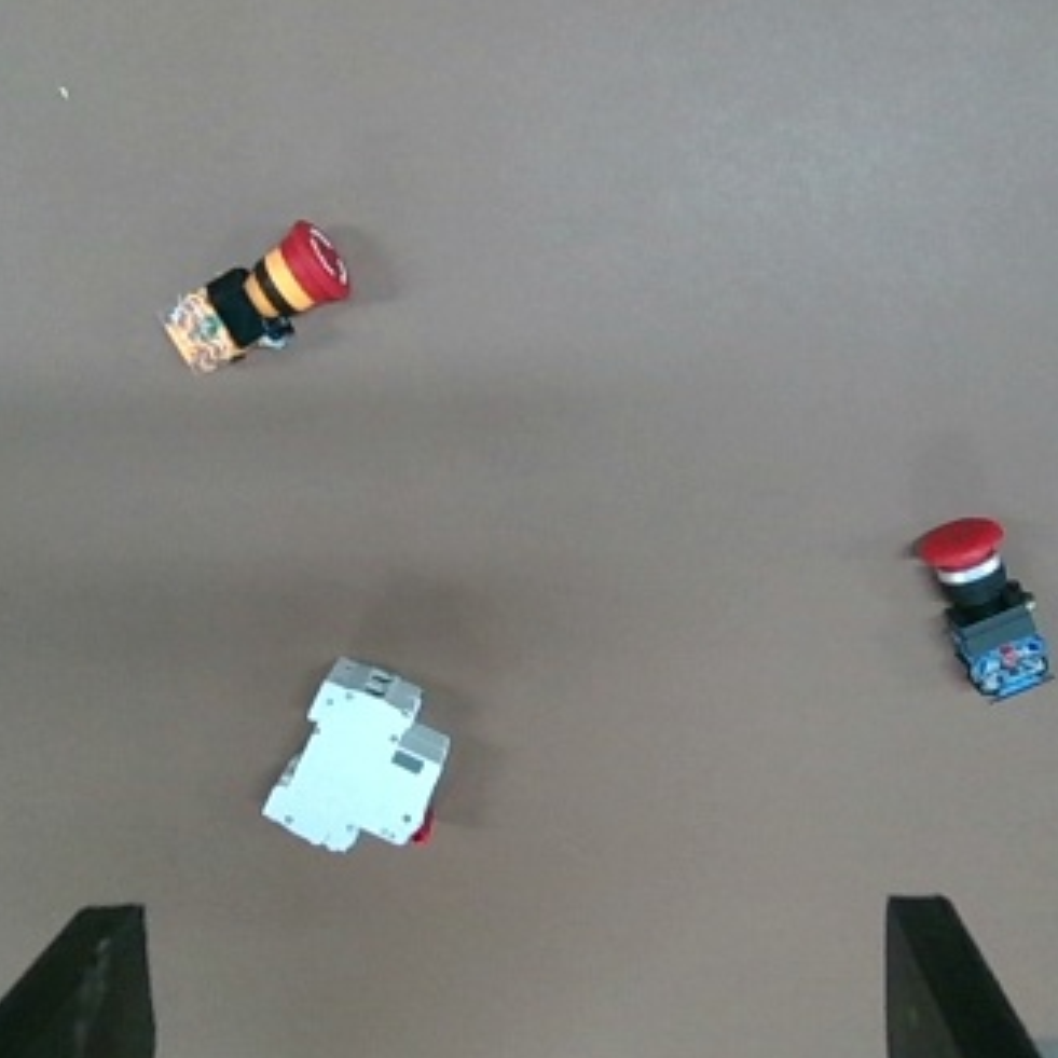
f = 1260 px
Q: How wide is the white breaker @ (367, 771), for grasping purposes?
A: roughly 6.1 centimetres
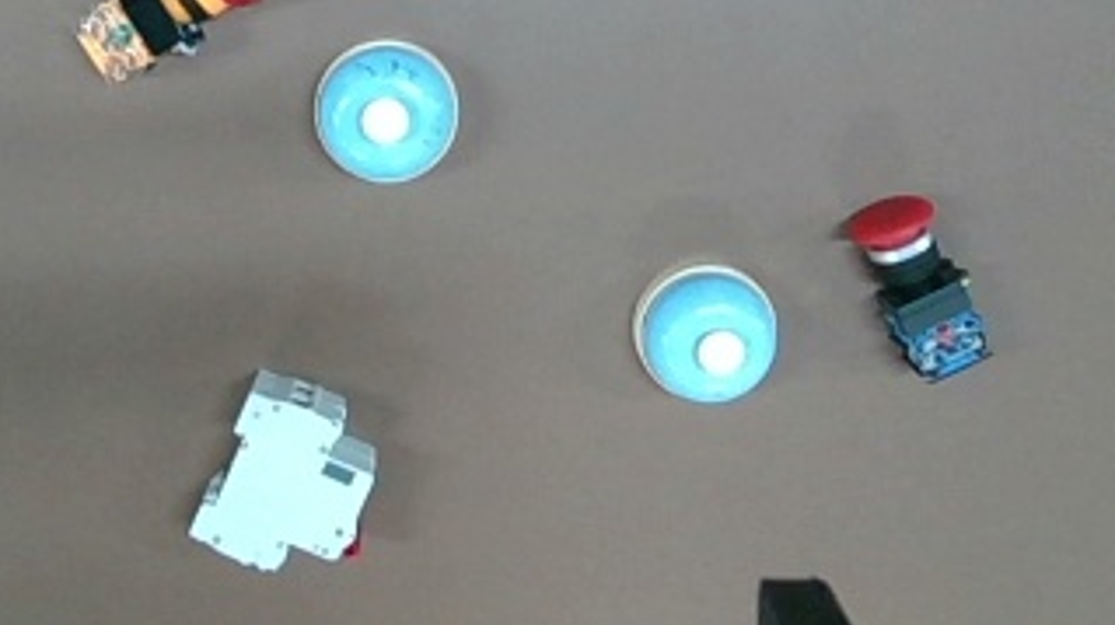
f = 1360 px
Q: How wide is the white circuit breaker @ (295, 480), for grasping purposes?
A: roughly 5.8 centimetres
